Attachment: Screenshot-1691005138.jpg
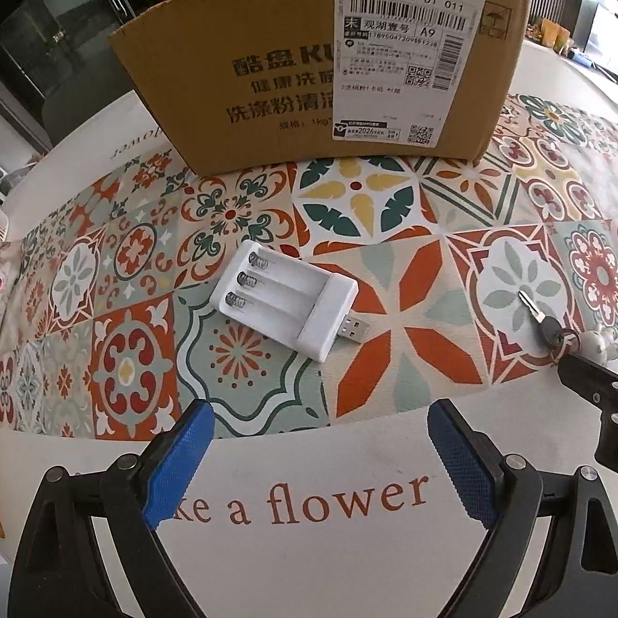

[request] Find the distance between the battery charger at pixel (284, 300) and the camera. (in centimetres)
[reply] 16.6 cm
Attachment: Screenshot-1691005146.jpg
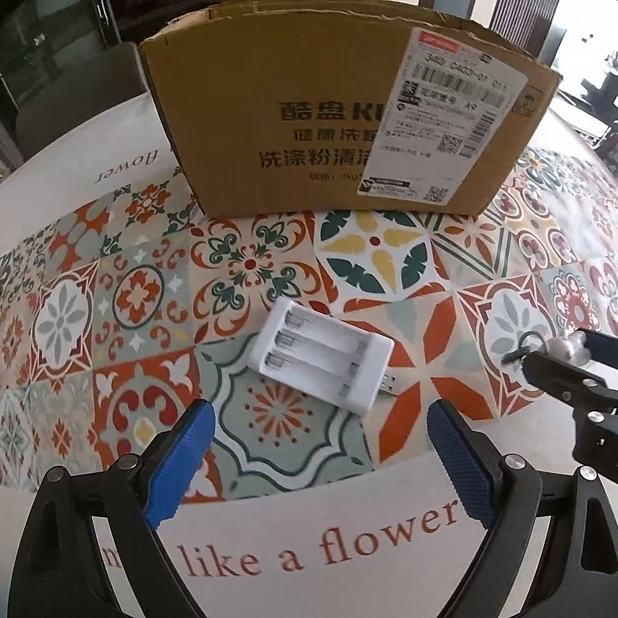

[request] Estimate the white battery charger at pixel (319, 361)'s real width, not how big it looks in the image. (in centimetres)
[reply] 4.8 cm
